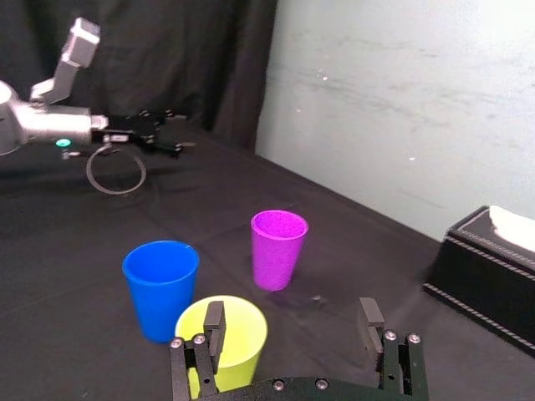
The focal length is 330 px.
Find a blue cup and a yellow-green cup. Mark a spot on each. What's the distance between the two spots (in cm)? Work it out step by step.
Blue cup: pixel (160, 285), depth ≈ 26.7 cm
Yellow-green cup: pixel (238, 335), depth ≈ 26.7 cm
Gap in the image plane ≈ 7.5 cm
Depth gap = 26.7 - 26.7 = 0.0 cm
Distance = √(gap in the image plane² + depth gap²) = √(7.5² + 0.0²) = 7.5 cm
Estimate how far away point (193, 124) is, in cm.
103.8
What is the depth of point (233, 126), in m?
1.073
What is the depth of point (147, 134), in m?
0.503
